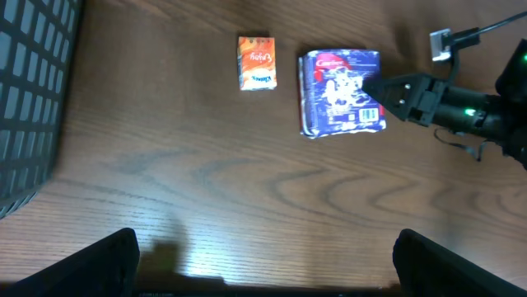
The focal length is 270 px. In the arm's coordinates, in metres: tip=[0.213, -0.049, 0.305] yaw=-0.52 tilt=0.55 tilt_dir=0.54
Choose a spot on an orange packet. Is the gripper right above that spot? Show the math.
Orange packet: at (257, 66)
Going straight down, the gripper lands at: (202, 173)
Offset right in the picture ≈ 0.072 m
Offset up in the picture ≈ 0.158 m
Picture right, in the arm's axes = (cos(yaw), sin(yaw)) = (cos(-0.52), sin(-0.52)) = (0.868, -0.497)
Picture up, in the arm's axes = (-sin(yaw), cos(yaw)) = (0.497, 0.868)
Move = offset right * picture right + offset up * picture up = 0.072 * (0.868, -0.497) + 0.158 * (0.497, 0.868) = (0.141, 0.101) m
Goal = tip + move = (0.213, -0.049) + (0.141, 0.101) = (0.354, 0.052) m
Length of the move = sqrt(0.141^2 + 0.101^2) = 0.173 m
Lined up (within 0.02 m)? 0.173 >= 0.02, so no
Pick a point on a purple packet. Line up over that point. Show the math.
Purple packet: at (341, 110)
Going straight down, the gripper lands at: (202, 173)
Offset right in the picture ≈ 0.198 m
Offset up in the picture ≈ 0.097 m
Picture right, in the arm's axes = (cos(yaw), sin(yaw)) = (cos(-0.52), sin(-0.52)) = (0.868, -0.497)
Picture up, in the arm's axes = (-sin(yaw), cos(yaw)) = (0.497, 0.868)
Move = offset right * picture right + offset up * picture up = 0.198 * (0.868, -0.497) + 0.097 * (0.497, 0.868) = (0.220, -0.014) m
Goal = tip + move = (0.213, -0.049) + (0.220, -0.014) = (0.433, -0.063) m
Length of the move = sqrt(0.220^2 + (-0.014)^2) = 0.220 m
Lined up already (within 0.02 m)? 0.220 >= 0.02, so no
